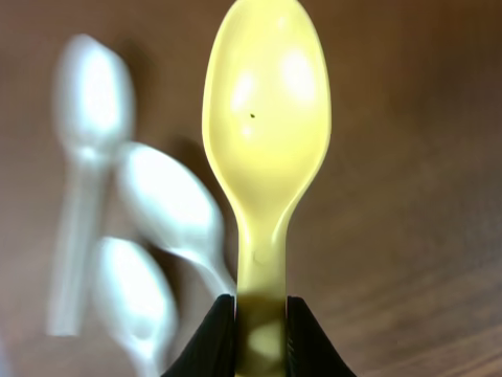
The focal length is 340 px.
From the camera's viewpoint, on which side of the yellow spoon at (267, 97) is the white plastic spoon at (134, 302) located: right or left? Return JSON.
Answer: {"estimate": "left"}
If a ripple spread out evenly in all directions from the camera, which object would it pass second, the yellow spoon at (267, 97) or the white plastic spoon at (134, 302)? Return JSON.
Answer: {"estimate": "the white plastic spoon"}
One person says the yellow spoon at (267, 97) is left of the white plastic spoon at (134, 302) in the camera view; another says right. Which word did the correct person use: left or right? Return JSON.
Answer: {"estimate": "right"}
